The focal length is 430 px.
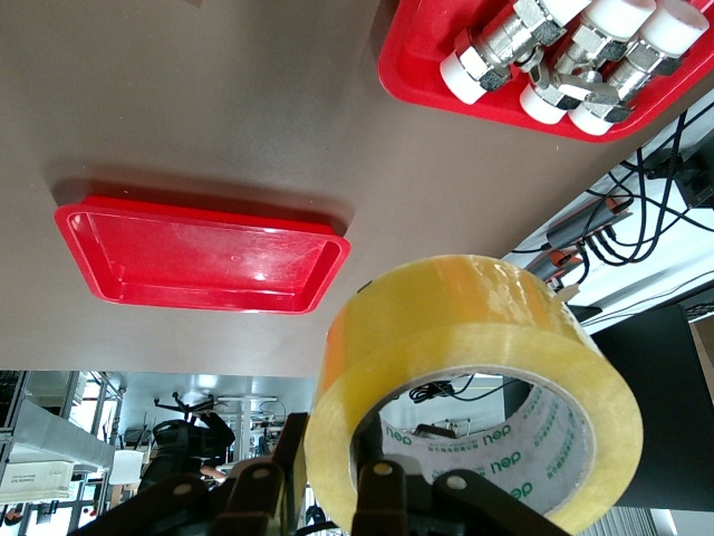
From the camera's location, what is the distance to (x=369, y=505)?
0.320 ft

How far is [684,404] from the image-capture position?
2.325 ft

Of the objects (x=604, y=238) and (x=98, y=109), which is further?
(x=604, y=238)

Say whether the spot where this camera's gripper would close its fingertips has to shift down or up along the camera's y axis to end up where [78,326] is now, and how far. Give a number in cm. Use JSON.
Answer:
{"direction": "down", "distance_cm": 4.2}

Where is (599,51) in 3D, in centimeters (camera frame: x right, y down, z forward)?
(17.3, -16.0, 31.0)

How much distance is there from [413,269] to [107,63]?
330 millimetres

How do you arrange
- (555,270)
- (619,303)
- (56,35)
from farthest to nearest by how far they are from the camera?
(619,303), (555,270), (56,35)

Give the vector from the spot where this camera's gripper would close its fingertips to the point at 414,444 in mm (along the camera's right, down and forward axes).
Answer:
(36, 19, 39)

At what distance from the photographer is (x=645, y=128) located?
1.450 ft

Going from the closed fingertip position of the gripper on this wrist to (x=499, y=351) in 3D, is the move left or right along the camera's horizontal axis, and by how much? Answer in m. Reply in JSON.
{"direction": "right", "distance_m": 0.051}

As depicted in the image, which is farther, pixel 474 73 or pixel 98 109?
pixel 98 109

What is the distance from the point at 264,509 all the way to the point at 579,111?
0.39 metres

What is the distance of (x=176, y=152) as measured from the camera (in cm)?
43.2

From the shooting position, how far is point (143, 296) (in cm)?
65.7

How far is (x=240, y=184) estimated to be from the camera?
484 millimetres

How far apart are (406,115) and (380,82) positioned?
68 mm

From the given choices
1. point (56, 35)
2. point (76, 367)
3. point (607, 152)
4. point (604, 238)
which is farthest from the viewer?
point (76, 367)

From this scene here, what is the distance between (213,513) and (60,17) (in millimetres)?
360

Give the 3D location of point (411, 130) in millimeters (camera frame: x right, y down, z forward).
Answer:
(50, -140, 423)

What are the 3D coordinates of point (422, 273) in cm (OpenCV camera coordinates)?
(2.2, 0.0, 15.2)

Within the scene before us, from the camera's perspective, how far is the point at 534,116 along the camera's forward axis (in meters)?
0.37

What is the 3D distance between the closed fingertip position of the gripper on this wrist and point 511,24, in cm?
28.8

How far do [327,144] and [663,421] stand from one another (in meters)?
0.74

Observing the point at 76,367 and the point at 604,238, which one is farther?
the point at 76,367

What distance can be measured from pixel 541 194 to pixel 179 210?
17.25 inches

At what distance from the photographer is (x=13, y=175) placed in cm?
44.7

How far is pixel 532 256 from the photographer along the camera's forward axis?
0.69m
